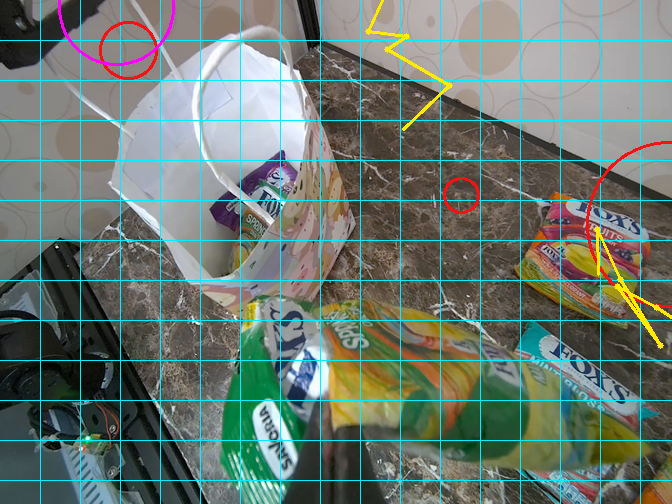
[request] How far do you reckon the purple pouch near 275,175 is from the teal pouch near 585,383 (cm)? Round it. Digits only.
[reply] 45
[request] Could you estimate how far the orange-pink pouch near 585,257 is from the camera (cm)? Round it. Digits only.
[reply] 37
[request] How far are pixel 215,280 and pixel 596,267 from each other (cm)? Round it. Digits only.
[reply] 45
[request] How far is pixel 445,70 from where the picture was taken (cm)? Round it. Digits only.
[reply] 56
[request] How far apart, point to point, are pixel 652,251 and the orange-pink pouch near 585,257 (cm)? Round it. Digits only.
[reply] 12
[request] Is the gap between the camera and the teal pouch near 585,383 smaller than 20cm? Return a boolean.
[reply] false
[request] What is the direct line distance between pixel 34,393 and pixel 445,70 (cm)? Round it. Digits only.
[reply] 79
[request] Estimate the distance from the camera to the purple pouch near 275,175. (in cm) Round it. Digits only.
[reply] 41
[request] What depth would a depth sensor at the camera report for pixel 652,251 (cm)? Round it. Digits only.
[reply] 39
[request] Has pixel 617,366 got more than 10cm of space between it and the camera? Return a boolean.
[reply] true
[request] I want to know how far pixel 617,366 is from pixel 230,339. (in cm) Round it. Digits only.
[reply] 51
